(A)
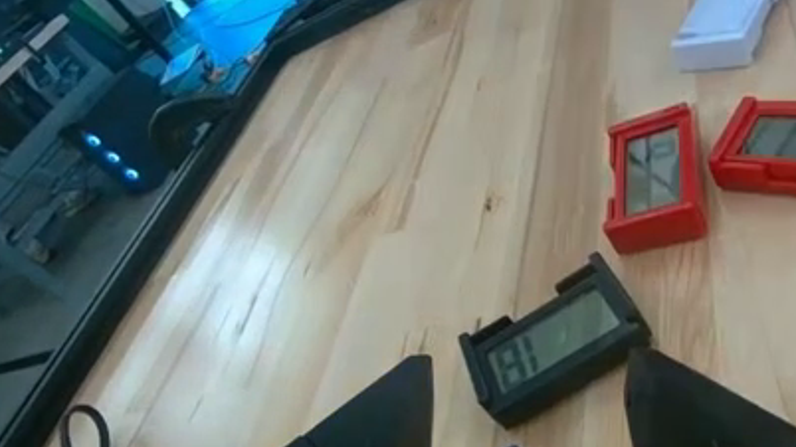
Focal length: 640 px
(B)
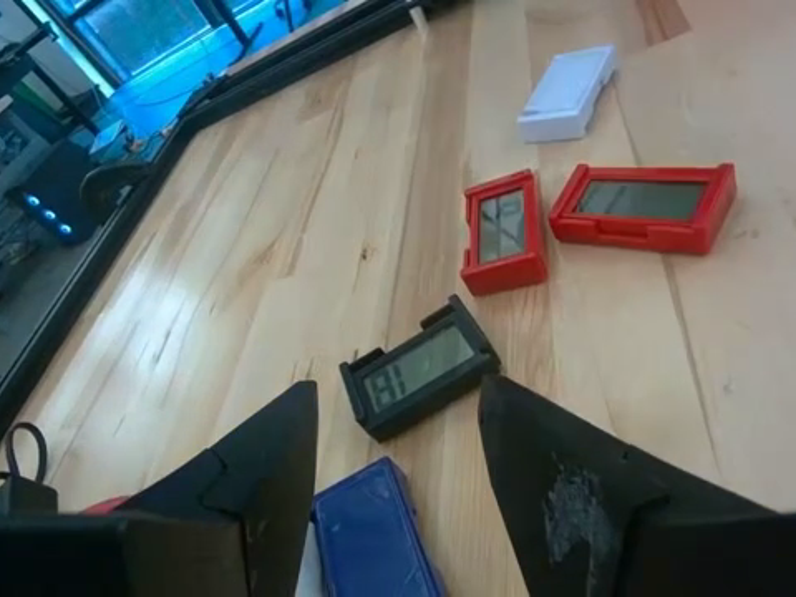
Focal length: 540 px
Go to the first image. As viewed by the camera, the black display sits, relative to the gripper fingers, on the right.
